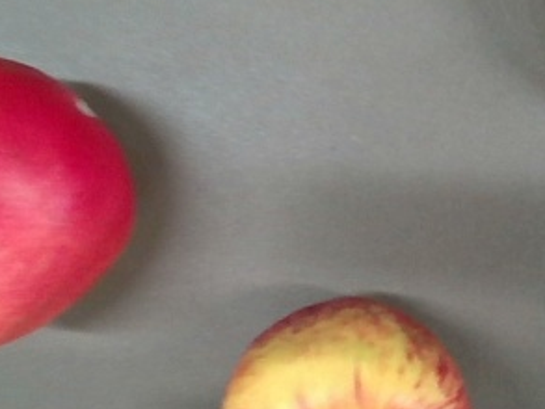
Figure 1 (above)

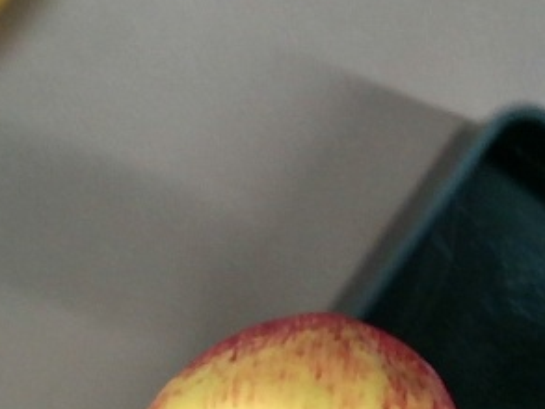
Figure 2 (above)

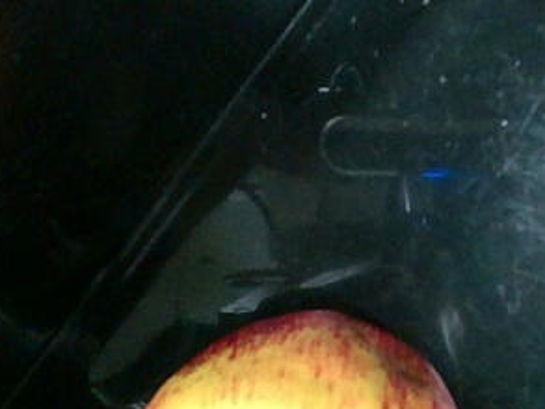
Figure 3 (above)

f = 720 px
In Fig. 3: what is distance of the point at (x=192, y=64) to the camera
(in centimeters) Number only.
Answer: 14.2
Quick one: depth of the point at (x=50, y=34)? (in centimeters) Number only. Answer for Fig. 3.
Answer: 9.8
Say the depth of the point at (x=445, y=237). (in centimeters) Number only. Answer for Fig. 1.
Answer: 22.4
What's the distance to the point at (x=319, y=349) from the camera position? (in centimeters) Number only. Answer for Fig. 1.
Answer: 17.2
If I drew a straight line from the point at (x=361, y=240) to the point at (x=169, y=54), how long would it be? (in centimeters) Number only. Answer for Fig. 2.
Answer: 12.1
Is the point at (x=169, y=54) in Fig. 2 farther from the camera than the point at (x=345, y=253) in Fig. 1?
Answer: yes
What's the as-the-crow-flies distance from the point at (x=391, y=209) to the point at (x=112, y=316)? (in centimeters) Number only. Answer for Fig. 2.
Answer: 14.5
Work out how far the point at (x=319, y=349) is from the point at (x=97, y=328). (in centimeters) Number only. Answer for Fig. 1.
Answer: 9.7
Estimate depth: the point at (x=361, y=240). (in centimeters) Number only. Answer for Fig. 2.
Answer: 33.6
